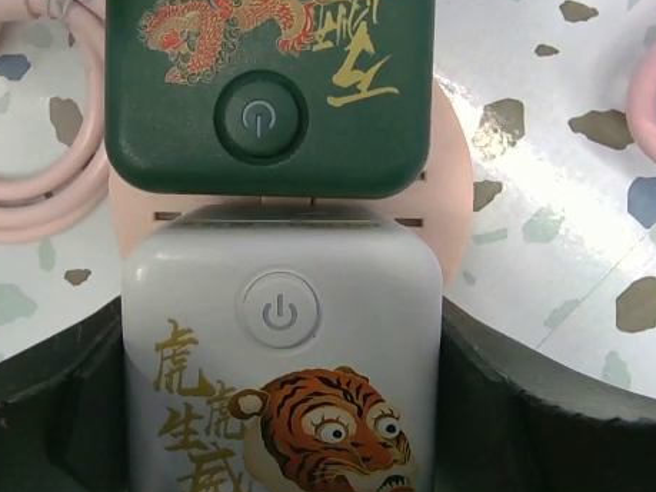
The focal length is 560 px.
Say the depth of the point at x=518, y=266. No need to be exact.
Around 18 centimetres.

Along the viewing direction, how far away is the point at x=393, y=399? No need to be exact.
Its depth is about 10 centimetres.

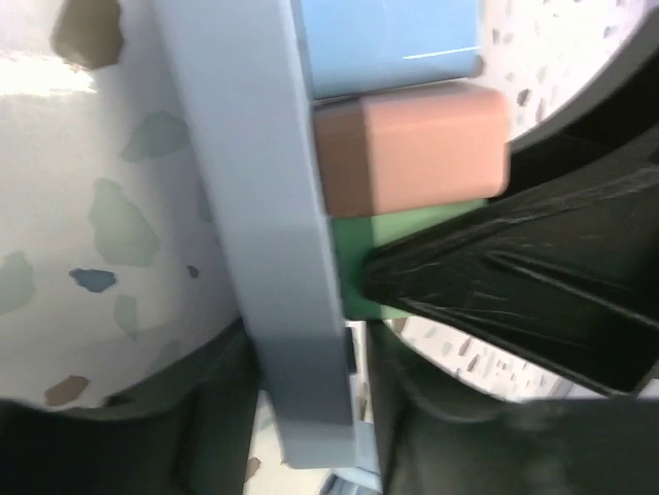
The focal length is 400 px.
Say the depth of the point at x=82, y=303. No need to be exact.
Around 11 centimetres.

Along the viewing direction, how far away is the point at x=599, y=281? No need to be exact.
Its depth is about 11 centimetres.

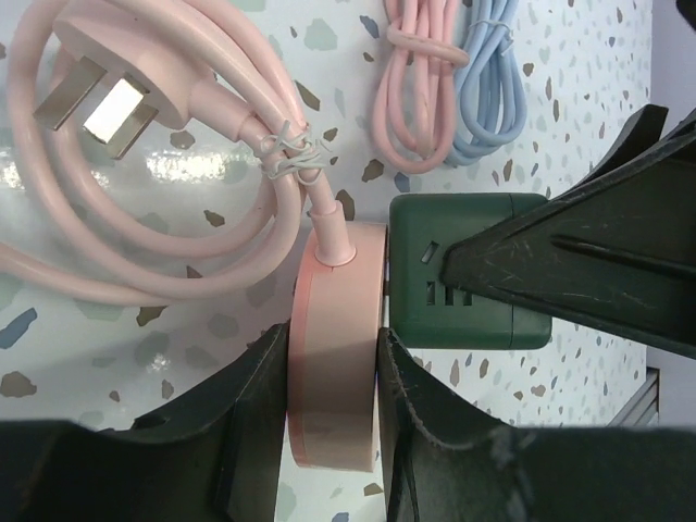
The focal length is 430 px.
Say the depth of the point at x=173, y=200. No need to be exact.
Around 18 centimetres.

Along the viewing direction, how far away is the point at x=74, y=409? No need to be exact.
Its depth is about 16 centimetres.

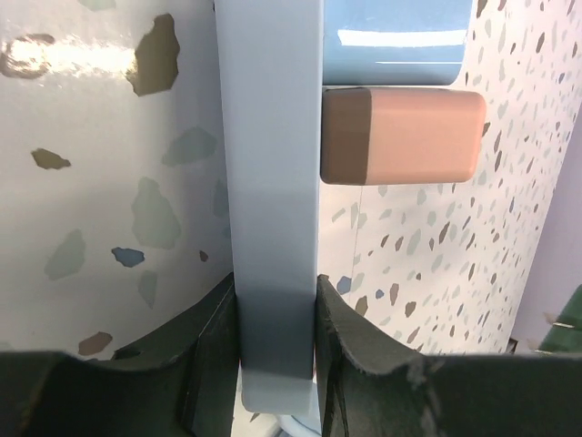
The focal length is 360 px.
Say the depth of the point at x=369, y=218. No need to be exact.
Around 21 centimetres.

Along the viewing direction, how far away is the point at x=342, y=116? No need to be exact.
Its depth is about 10 centimetres.

